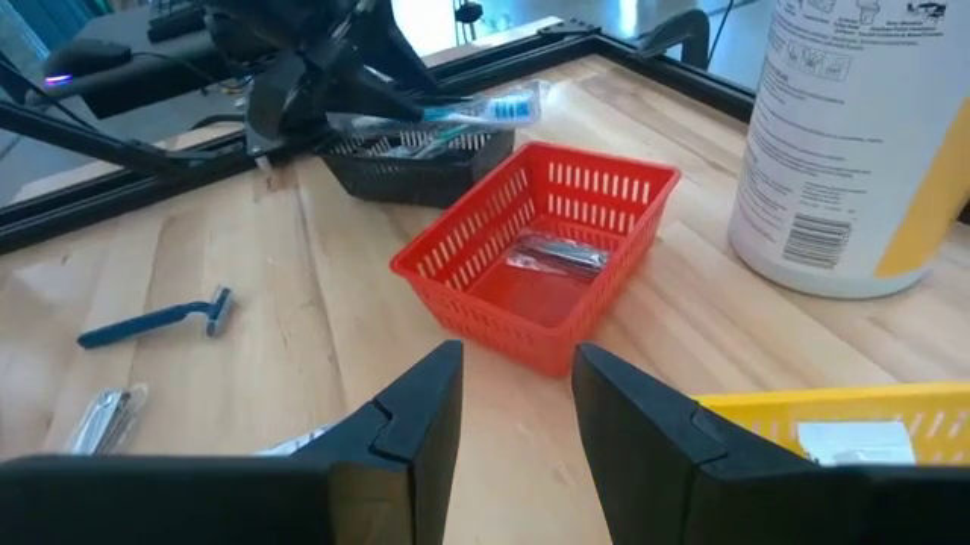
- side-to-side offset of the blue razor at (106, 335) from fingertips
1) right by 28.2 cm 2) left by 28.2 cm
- 2
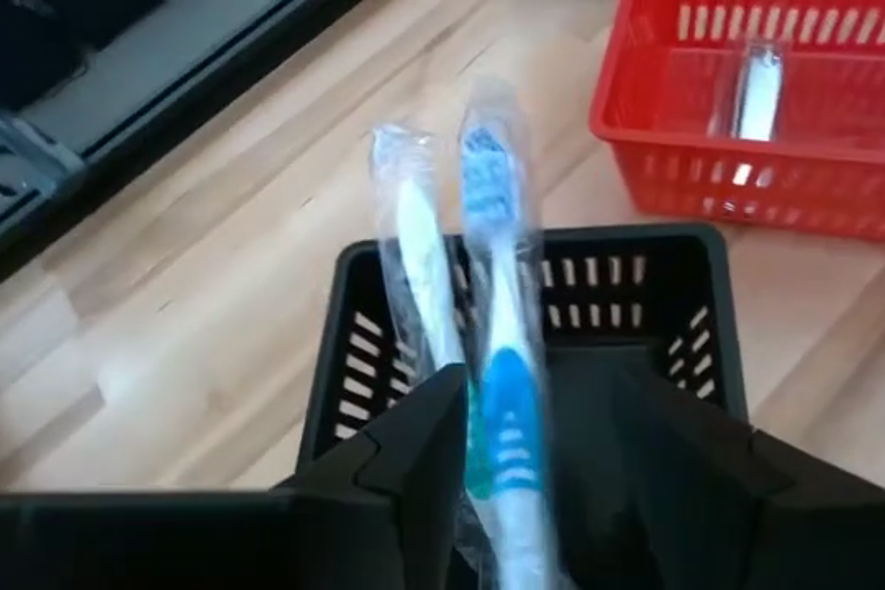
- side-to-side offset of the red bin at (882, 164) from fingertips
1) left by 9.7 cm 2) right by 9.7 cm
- 2
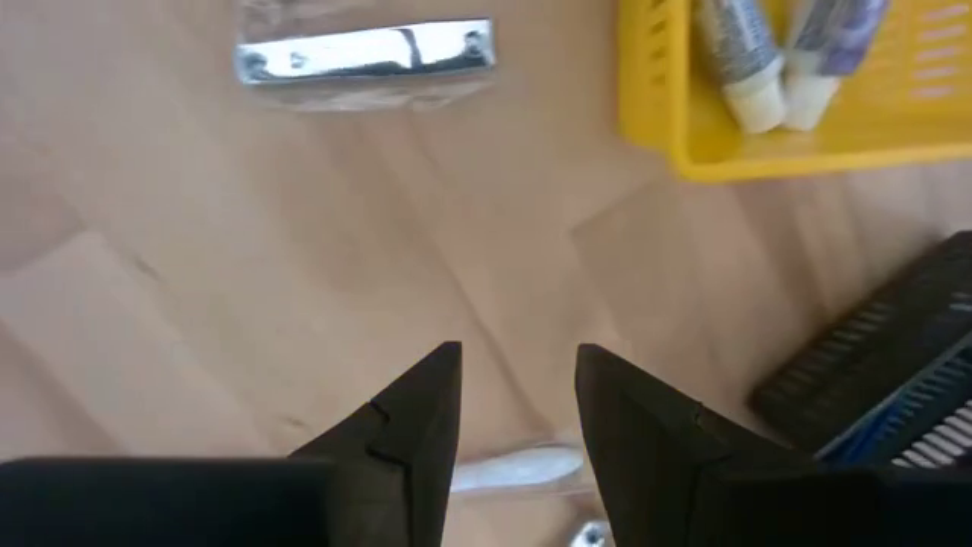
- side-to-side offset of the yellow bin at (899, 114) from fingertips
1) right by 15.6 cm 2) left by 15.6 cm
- 1
